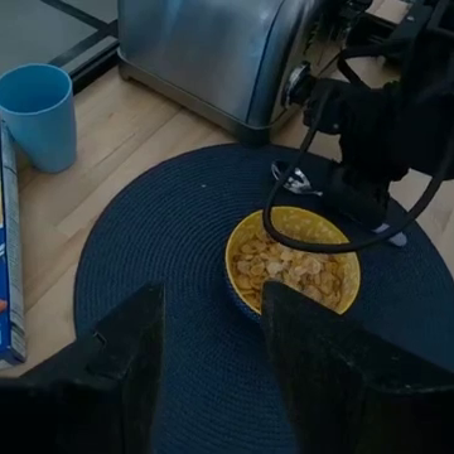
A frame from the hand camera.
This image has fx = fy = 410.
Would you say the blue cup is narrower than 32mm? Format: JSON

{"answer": false}

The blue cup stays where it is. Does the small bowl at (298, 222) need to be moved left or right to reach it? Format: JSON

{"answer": "left"}

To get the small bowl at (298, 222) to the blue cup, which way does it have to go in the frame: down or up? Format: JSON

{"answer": "up"}

